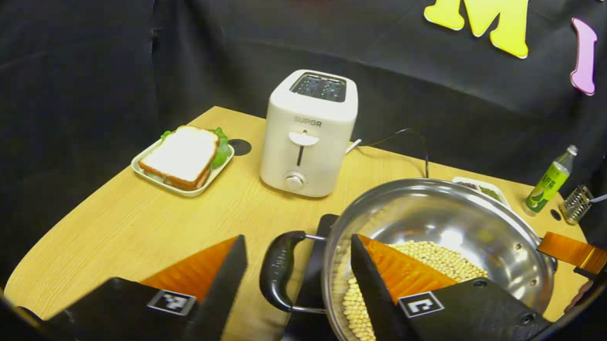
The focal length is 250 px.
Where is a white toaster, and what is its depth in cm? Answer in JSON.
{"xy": [313, 99], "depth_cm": 33.4}
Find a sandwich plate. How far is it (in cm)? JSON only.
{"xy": [134, 165], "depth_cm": 32.5}
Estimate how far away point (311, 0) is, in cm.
48.8
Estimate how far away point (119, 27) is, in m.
0.425
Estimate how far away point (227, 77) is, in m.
0.594
